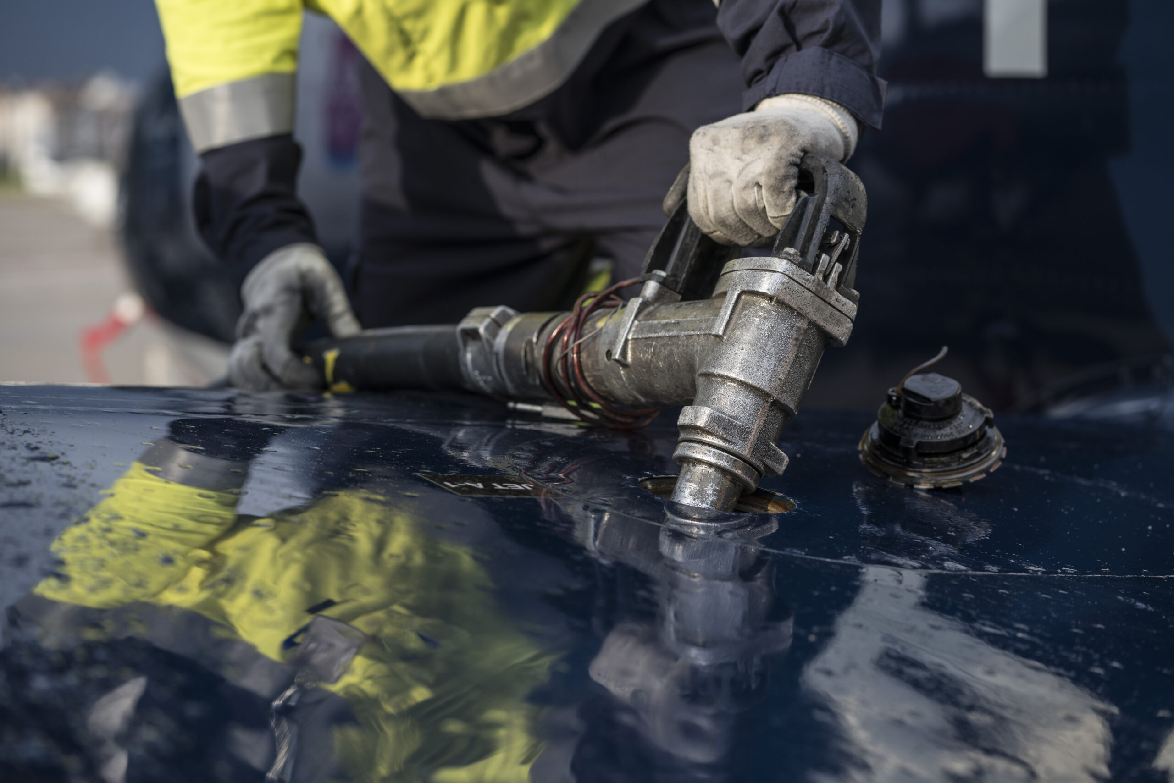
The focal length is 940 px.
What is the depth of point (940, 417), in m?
1.14
